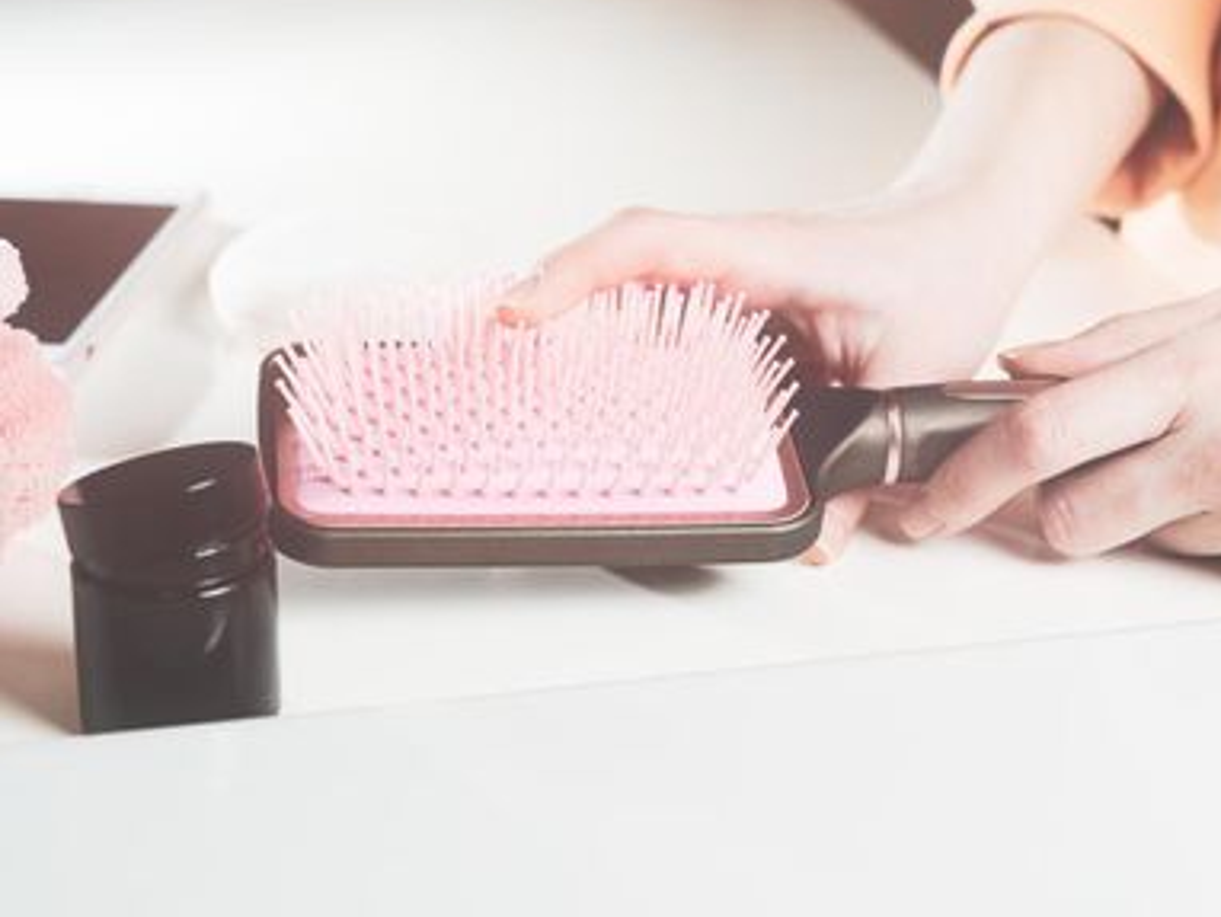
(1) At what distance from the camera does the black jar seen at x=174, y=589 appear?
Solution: 767 mm
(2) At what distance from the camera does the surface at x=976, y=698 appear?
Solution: 789 mm
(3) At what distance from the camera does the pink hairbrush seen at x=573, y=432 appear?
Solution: 840 mm
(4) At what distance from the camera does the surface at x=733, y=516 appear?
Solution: 834 mm
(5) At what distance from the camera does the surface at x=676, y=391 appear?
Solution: 860 mm
